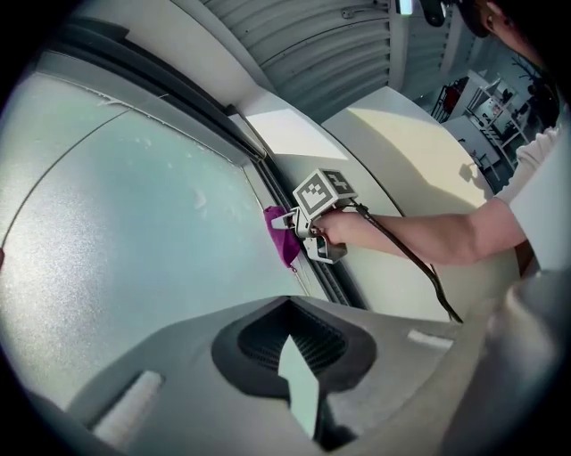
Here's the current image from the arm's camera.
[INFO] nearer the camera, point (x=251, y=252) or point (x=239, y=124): point (x=251, y=252)
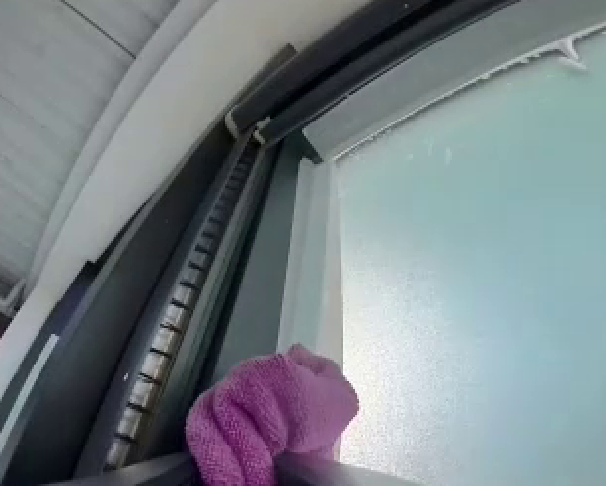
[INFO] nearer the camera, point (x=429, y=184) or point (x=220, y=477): point (x=220, y=477)
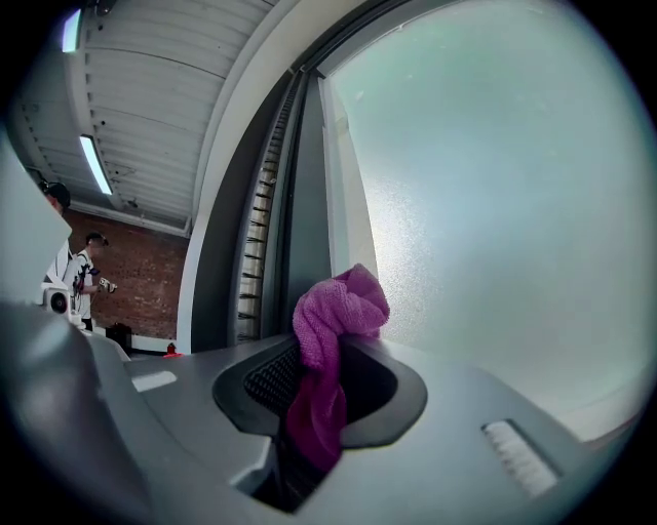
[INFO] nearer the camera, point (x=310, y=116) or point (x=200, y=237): point (x=310, y=116)
